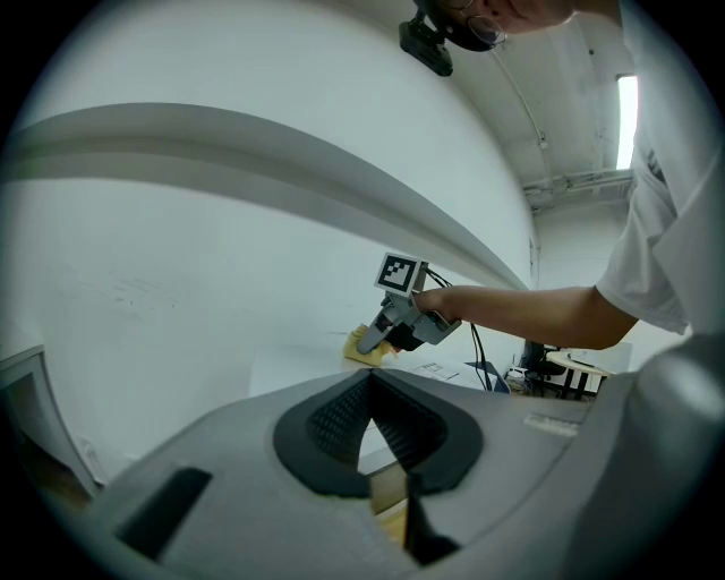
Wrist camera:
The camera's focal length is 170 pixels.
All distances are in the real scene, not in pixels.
Please give distance of the point at 254,233 from the point at 338,142. 33.5 centimeters.
Please give distance of the point at 344,229 from the point at 300,261. 18.4 centimeters.
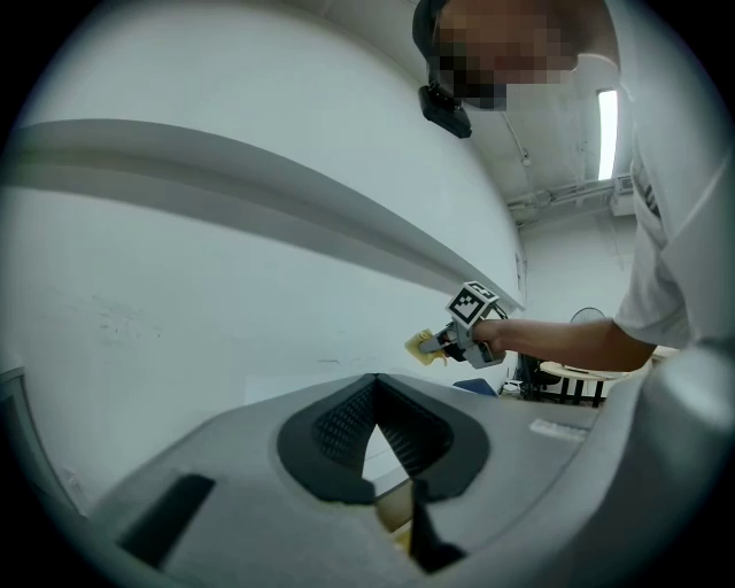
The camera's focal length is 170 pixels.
Please give distance of the point at 516,333 from the point at 484,280. 106.8 centimeters.
Please give distance of the point at 450,414 from the point at 299,258. 53.5 centimeters.
